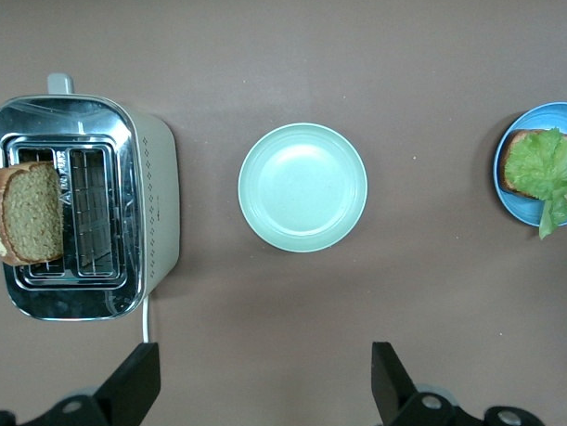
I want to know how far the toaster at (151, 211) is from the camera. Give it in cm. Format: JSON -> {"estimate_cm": 42.7}
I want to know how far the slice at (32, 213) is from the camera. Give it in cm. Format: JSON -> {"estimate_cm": 37.0}
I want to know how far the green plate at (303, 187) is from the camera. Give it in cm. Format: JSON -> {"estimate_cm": 57.1}
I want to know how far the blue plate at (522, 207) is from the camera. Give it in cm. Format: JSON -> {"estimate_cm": 58.3}
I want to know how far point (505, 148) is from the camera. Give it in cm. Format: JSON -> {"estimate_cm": 56.3}
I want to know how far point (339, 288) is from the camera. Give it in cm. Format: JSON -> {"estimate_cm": 60.3}
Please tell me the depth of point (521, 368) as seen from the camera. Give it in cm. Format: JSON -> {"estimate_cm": 63.7}
